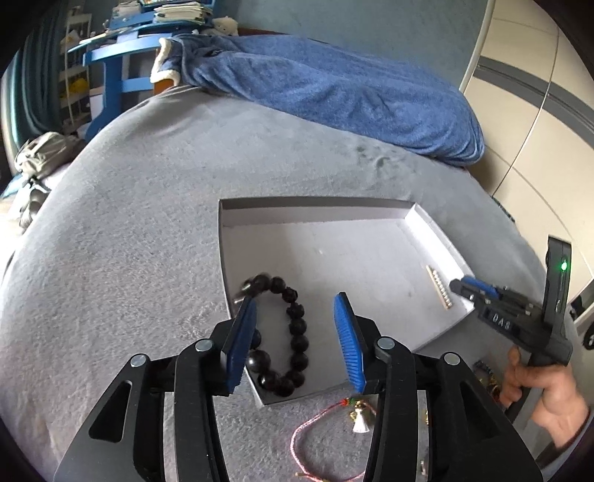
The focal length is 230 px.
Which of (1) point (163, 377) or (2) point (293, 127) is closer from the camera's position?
(1) point (163, 377)

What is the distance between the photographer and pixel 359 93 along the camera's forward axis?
661 millimetres

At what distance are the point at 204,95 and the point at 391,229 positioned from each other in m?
0.694

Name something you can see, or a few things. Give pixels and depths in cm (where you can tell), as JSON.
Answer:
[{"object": "blue blanket", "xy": [334, 85], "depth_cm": 64.3}, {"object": "shallow white box", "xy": [316, 211], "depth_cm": 27.1}, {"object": "pink cord bracelet", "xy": [316, 423]}, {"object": "black bead bracelet", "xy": [299, 341]}, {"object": "blue desk", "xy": [115, 56]}]

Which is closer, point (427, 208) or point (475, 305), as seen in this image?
point (475, 305)

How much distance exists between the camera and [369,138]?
2.362 feet

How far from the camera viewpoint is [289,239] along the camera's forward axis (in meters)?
0.250

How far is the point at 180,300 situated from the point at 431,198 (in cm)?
52.0

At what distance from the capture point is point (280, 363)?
15.4 centimetres

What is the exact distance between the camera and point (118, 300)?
14.7cm

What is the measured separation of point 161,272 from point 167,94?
1.930 ft

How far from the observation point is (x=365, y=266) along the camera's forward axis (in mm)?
249

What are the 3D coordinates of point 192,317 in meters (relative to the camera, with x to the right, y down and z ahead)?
(-0.084, 0.058, 0.163)

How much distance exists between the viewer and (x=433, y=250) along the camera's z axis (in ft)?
0.987

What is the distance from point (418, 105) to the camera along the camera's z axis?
69.5 centimetres

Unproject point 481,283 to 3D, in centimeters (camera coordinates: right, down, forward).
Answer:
(22.6, 4.6, 21.1)

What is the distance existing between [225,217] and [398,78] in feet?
3.274

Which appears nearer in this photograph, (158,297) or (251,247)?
(158,297)
